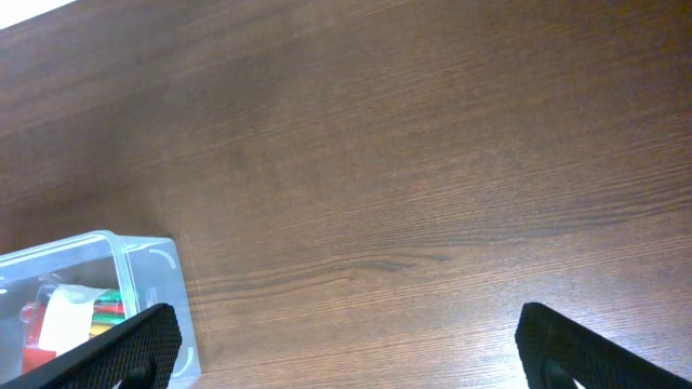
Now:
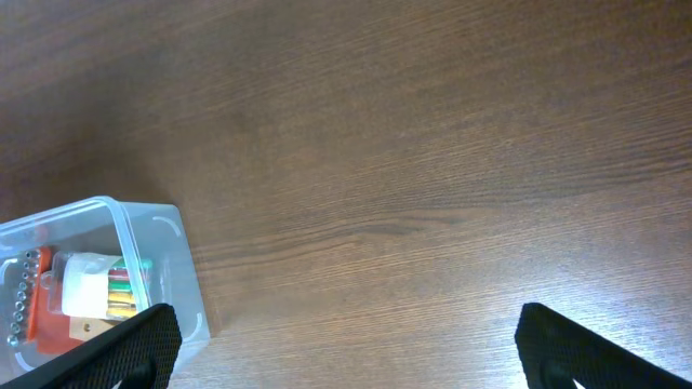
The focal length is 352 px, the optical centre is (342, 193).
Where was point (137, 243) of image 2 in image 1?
[134, 274]
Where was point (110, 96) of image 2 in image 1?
[114, 132]
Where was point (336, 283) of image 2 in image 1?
[328, 318]
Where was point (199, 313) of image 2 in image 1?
[191, 348]
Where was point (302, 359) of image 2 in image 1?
out of view
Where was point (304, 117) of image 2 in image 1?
[300, 156]
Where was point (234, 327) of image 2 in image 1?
[225, 363]
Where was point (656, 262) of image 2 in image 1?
[635, 300]
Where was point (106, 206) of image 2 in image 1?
[105, 240]
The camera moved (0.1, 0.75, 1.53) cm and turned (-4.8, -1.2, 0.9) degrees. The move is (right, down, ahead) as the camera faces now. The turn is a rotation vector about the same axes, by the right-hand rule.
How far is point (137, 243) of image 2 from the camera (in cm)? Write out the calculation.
In image 1: (134, 274)
Lens distortion: small
Corrected for the turn = (134, 274) rotated by (4.8, 1.2, -0.9) degrees = (148, 246)
Disparity in x = 148 - 137 = 11 px
Pixels from centre = 148 - 342 = -194 px
Depth = (focal length * move right - pixels from centre * move ahead) / disparity = (352 * 0.1 - (-194) * 1.53) / 11 = (35.2 - (-296.82)) / 11 = 332.02 / 11 = 30.2 cm
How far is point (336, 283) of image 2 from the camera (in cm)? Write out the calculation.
In image 1: (328, 318)
Lens distortion: small
Corrected for the turn = (328, 318) rotated by (4.8, 1.2, -0.9) degrees = (337, 286)
Disparity in y = 286 - 283 = 3 px, too small to triangulate
Depth: about 36.3 cm
